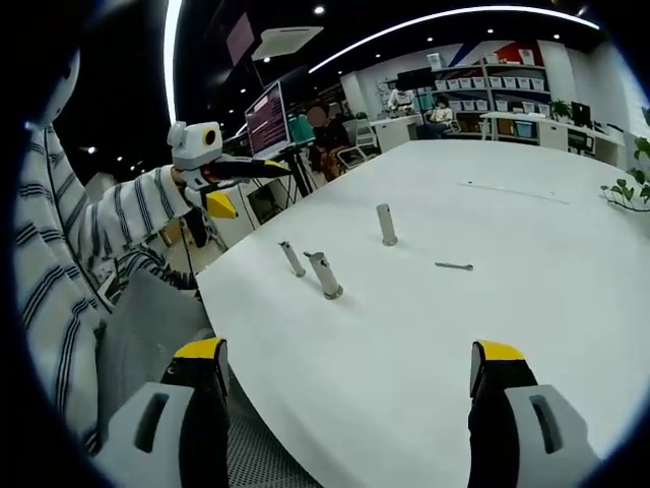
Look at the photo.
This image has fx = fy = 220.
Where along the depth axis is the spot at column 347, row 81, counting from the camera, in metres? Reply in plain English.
Along the camera's viewing axis, the spot at column 347, row 81 is 4.796 m out.

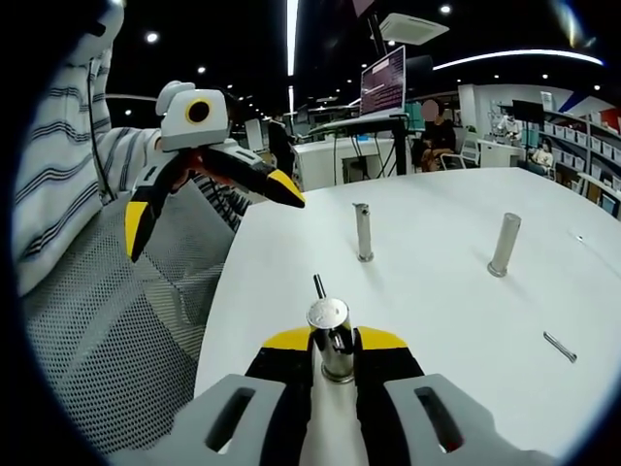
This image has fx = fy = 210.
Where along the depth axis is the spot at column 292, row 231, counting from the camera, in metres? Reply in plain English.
Along the camera's viewing axis, the spot at column 292, row 231 is 0.321 m out.

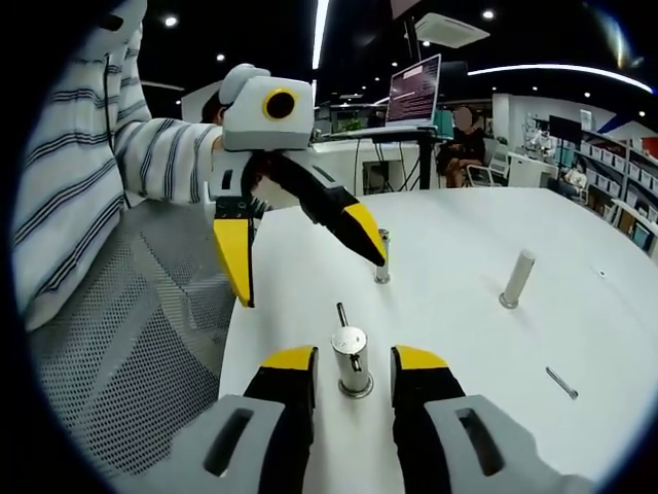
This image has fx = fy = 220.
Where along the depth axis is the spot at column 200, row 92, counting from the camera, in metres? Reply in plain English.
Along the camera's viewing axis, the spot at column 200, row 92 is 2.554 m out.

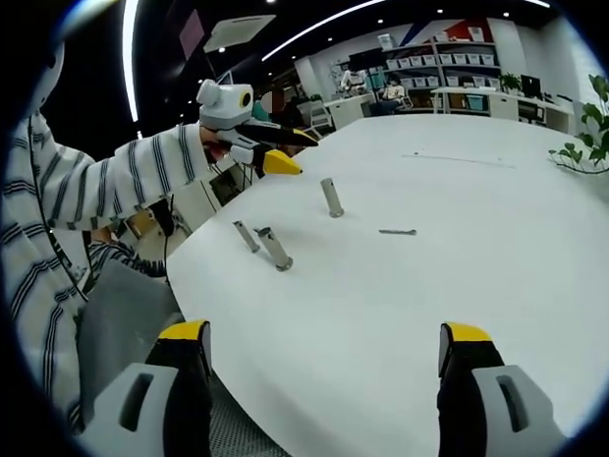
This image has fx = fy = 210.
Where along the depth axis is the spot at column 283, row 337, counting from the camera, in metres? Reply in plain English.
Along the camera's viewing axis, the spot at column 283, row 337 is 0.205 m out.

